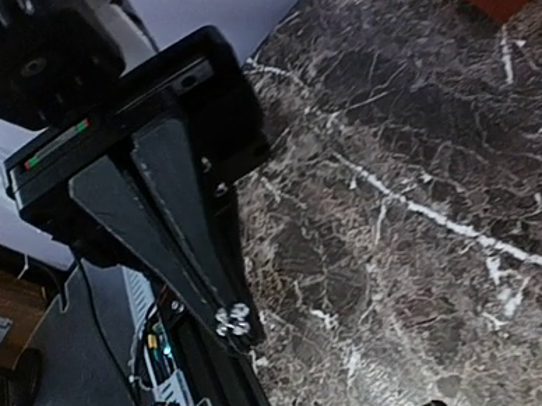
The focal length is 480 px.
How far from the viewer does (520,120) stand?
12.43 inches

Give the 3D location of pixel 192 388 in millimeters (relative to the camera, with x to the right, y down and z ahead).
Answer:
(-78, 182, 443)

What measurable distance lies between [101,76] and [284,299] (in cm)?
31.6

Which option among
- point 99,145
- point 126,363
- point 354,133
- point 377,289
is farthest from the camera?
point 126,363

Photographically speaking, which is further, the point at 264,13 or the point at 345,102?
the point at 264,13

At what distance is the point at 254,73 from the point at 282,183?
0.201 metres

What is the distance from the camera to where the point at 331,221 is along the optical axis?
0.409m

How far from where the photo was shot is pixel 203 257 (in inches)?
5.82

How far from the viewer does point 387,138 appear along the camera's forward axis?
15.84 inches

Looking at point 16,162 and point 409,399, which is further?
point 409,399

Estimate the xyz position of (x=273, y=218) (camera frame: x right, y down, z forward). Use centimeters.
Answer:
(0.2, 1.5, 46.5)

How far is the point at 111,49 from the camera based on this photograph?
118 mm

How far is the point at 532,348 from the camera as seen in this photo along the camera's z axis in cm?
25.0

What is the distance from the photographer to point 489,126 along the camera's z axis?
333 millimetres

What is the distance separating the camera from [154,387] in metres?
0.481

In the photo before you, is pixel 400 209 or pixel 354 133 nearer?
pixel 400 209

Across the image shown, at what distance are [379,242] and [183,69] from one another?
242 millimetres

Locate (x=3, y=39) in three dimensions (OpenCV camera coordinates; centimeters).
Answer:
(-5.7, -3.4, 8.6)

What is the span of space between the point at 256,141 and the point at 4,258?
0.662 metres

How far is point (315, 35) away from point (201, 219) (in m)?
0.454

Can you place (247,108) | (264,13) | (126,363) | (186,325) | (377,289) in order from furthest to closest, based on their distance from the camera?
(264,13) > (126,363) > (186,325) > (377,289) > (247,108)

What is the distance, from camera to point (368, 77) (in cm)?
45.1

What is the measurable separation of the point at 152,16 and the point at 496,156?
0.481 metres
